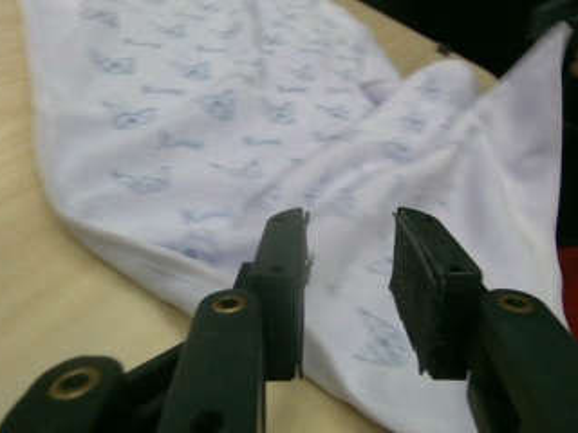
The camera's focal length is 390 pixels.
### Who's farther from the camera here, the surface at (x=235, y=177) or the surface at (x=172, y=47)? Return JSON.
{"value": "surface at (x=172, y=47)"}

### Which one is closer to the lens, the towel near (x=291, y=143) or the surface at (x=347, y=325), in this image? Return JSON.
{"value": "surface at (x=347, y=325)"}

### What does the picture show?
A robot gripper's two dark fingers are held over a white cloth with a small blue print, lying on a light wooden surface.

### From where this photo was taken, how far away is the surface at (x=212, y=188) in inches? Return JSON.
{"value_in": 8.5}

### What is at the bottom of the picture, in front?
It is a dark gripper with two jaws.

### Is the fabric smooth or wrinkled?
It is wrinkled, with raised folds on the right side.

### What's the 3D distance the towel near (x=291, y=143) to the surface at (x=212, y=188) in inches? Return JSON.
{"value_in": 3.2}

